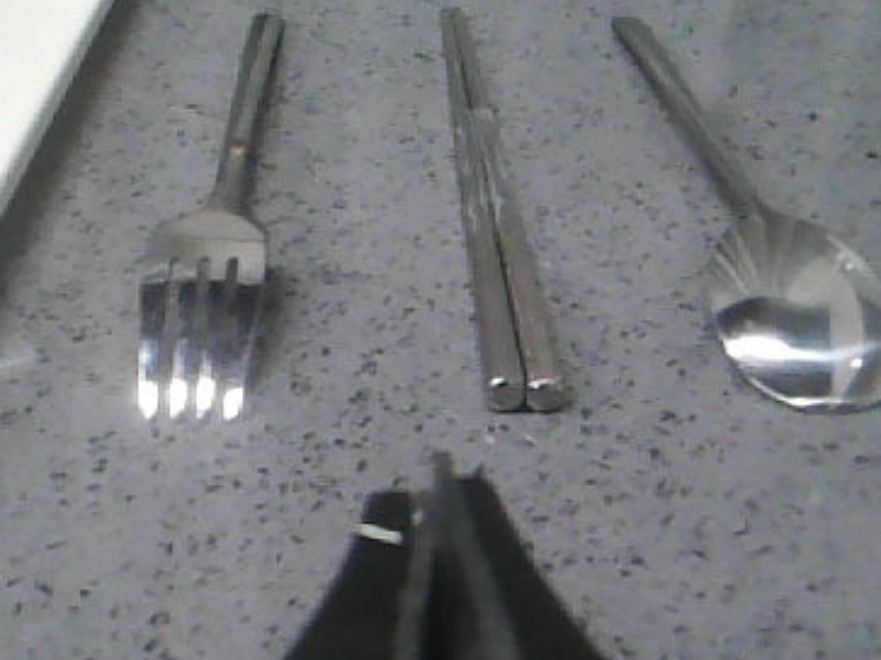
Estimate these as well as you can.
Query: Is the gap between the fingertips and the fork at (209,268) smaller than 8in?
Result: Yes
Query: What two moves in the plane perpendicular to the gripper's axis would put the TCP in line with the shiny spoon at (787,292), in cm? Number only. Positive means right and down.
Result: [7.5, 2.6]
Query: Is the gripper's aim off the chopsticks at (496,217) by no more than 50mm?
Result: Yes
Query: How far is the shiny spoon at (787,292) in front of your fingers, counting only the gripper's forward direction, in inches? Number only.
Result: 5.4
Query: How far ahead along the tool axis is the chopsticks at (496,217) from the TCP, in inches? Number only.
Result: 6.1
